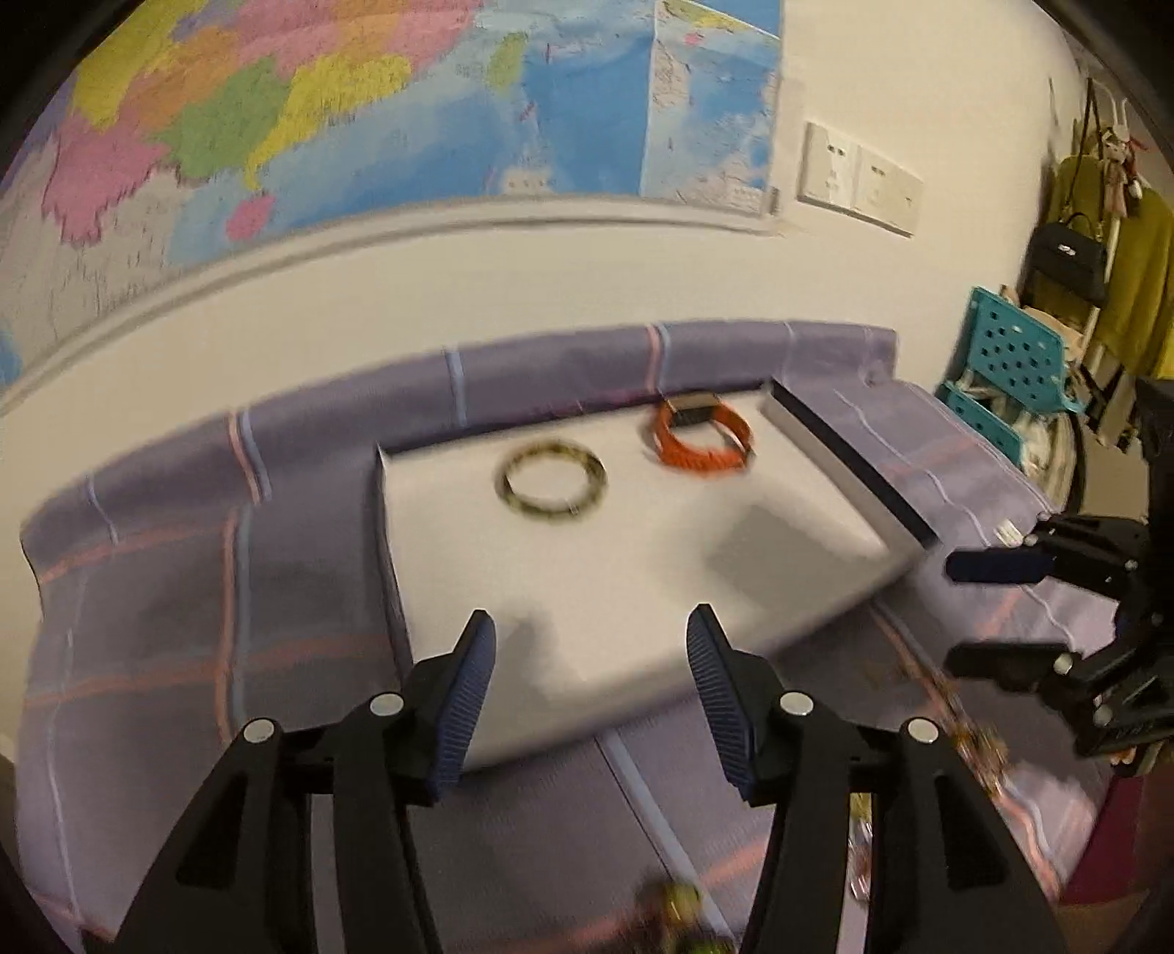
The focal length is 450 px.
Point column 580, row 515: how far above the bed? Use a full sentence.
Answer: Measured up from the bed, point column 580, row 515 is at 0.0 centimeters.
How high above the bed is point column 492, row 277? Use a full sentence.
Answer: Measured up from the bed, point column 492, row 277 is at 8.7 centimeters.
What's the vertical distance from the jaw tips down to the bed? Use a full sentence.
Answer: The tool tip's height over the bed is 6.7 centimeters.
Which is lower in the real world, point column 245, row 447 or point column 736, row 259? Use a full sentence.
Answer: Of point column 245, row 447 and point column 736, row 259, point column 245, row 447 is lower.
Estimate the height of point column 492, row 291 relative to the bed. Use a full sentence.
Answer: Measured up from the bed, point column 492, row 291 is at 7.6 centimeters.
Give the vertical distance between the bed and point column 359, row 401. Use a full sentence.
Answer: Relative to the bed, the height of point column 359, row 401 is 2.2 centimeters.
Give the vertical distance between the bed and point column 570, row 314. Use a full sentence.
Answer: Measured up from the bed, point column 570, row 314 is at 5.0 centimeters.
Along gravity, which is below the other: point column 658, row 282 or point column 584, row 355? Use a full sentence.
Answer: Of point column 658, row 282 and point column 584, row 355, point column 584, row 355 is lower.
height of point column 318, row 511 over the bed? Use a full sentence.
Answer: Relative to the bed, the height of point column 318, row 511 is 0.0 centimeters.
